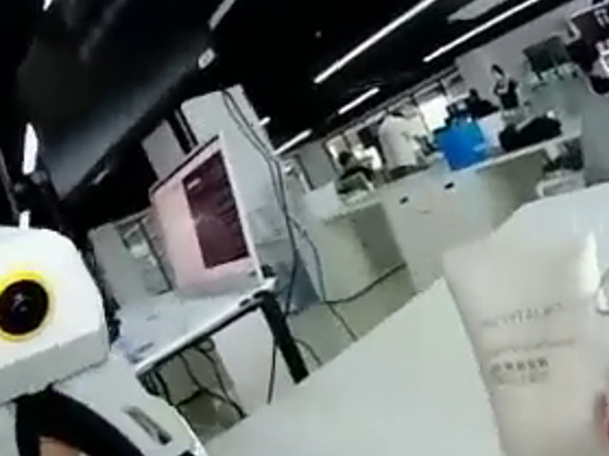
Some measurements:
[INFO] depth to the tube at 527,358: 14.3 cm
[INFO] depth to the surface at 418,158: 443.9 cm
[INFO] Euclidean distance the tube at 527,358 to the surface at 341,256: 371.6 cm
